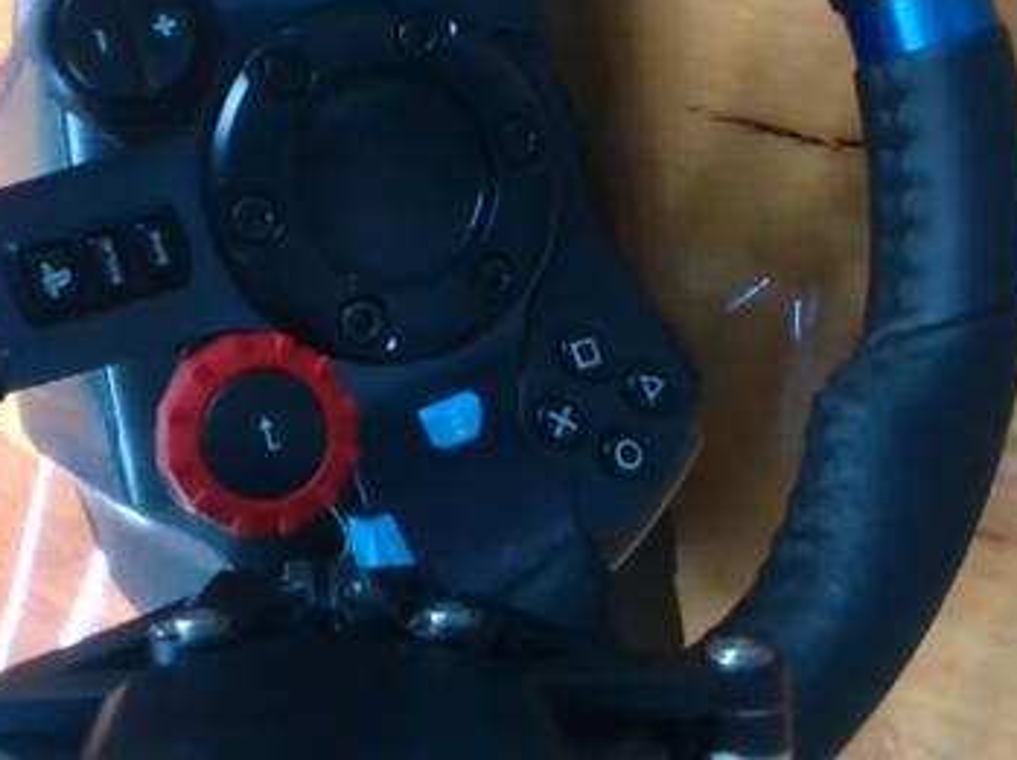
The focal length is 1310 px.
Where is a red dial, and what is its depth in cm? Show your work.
Pixel: (260, 449)
Edges: (257, 336), (257, 534)
Span in pixels = 534 - 336 = 198 px
Actual span: about 3.7 cm
Depth = focal length * actual span / span in pixels = 1310 * 3.7 / 198 = 24.5 cm
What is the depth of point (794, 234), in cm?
36.1
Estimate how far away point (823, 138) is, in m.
0.355
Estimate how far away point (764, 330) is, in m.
0.367
